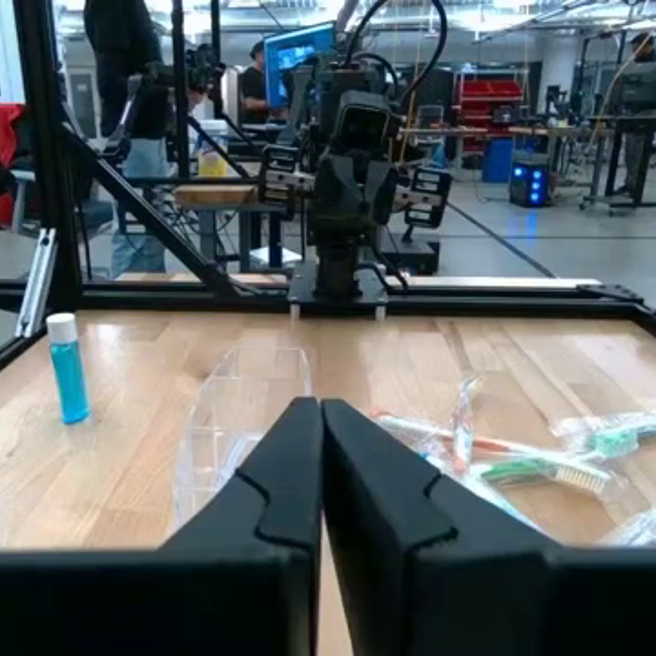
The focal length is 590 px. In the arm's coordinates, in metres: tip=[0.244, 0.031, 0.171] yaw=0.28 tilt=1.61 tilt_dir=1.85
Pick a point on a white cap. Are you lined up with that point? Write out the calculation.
White cap: at (62, 321)
Where the gripper would land, going straight down: below the picture
Offset right in the picture ≈ -0.177 m
Offset up in the picture ≈ 0.353 m
Picture right, in the arm's axes = (cos(yaw), sin(yaw)) = (cos(0.28), sin(0.28)) = (0.961, 0.276)
Picture up, in the arm's axes = (-sin(yaw), cos(yaw)) = (-0.276, 0.961)
Move = offset right · picture right + offset up · picture up = -0.177 · (0.961, 0.276) + 0.353 · (-0.276, 0.961) = (-0.268, 0.290) m
New position = tip + move = (0.244, 0.031) + (-0.268, 0.290) = (-0.024, 0.321) m
Distance to move = √((-0.268)² + 0.290²) = 0.395 m
Lined up (within 0.02 m)? 0.395 ≥ 0.02, so no
